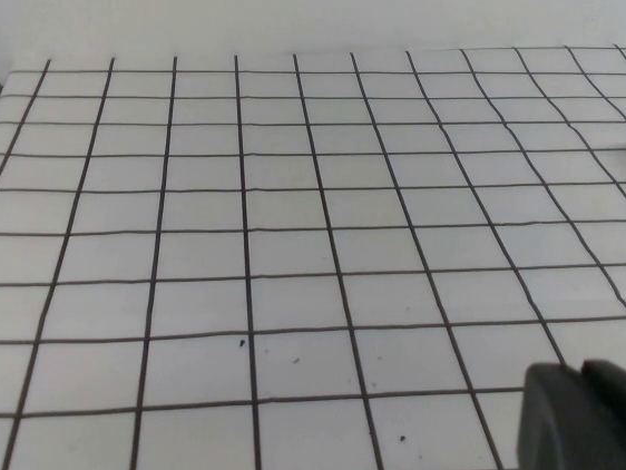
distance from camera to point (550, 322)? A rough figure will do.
approx. 34 centimeters
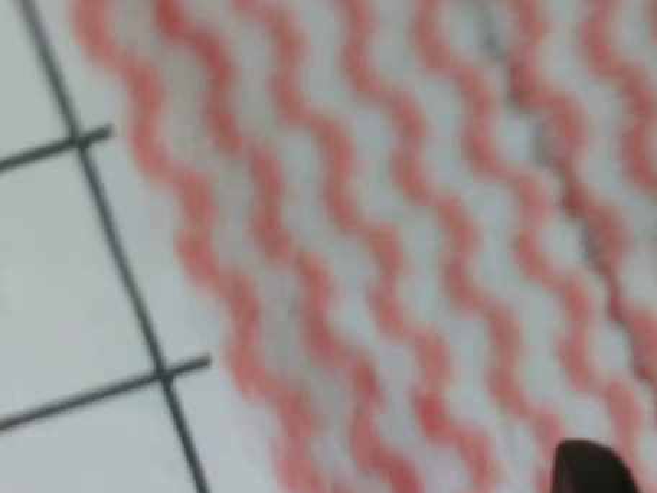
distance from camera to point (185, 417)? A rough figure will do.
approx. 17 centimeters
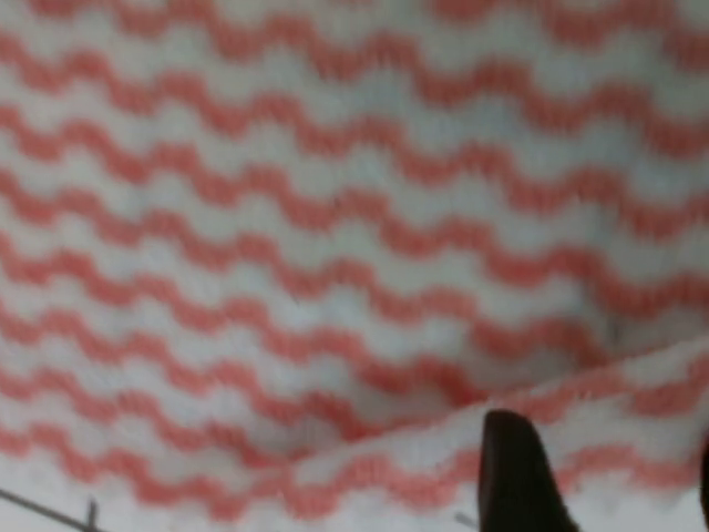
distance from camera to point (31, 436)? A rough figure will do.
approx. 17 centimeters
